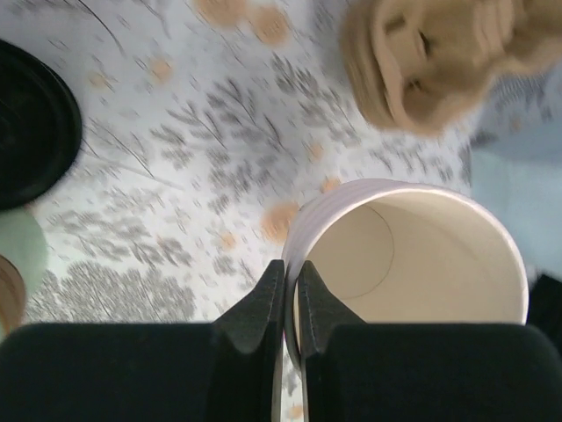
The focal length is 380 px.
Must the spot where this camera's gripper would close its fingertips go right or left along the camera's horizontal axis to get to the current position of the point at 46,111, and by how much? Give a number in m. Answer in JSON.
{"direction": "left", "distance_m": 0.134}

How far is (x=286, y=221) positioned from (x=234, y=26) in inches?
6.35

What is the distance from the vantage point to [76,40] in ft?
0.821

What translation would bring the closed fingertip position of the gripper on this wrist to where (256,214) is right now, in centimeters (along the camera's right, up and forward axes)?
(-2.6, 1.8, 17.9)

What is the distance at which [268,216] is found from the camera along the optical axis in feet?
1.091

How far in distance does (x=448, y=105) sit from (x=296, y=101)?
118mm

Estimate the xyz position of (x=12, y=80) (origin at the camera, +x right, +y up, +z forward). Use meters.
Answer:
(-0.142, 0.069, 0.206)

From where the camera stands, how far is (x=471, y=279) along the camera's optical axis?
16.5 cm

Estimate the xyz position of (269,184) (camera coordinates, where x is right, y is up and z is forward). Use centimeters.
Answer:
(-1.0, 2.3, 32.4)

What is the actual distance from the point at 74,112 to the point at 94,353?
0.220 m

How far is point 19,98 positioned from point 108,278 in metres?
0.145

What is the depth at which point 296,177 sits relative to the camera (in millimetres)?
331

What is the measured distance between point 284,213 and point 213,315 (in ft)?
0.366

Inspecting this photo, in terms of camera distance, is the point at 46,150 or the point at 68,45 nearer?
the point at 46,150

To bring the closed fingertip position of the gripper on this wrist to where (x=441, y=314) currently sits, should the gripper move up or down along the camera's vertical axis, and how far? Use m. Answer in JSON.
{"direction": "down", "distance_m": 0.029}

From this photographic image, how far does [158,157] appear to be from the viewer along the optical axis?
0.945 feet

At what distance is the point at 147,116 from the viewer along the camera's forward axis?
0.910ft

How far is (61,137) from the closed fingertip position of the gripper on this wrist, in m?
0.155

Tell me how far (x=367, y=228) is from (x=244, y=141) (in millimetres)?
142

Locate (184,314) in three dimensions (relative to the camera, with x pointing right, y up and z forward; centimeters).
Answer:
(-8.3, -9.0, 33.2)

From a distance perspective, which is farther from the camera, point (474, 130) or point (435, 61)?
point (474, 130)

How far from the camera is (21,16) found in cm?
23.8

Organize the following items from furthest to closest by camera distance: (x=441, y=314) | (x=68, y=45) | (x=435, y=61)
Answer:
(x=435, y=61) > (x=68, y=45) > (x=441, y=314)

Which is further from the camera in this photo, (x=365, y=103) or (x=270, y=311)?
(x=365, y=103)

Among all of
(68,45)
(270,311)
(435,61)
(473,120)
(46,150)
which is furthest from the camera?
(473,120)

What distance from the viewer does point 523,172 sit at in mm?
337

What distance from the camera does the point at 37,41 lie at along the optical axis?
0.244 m
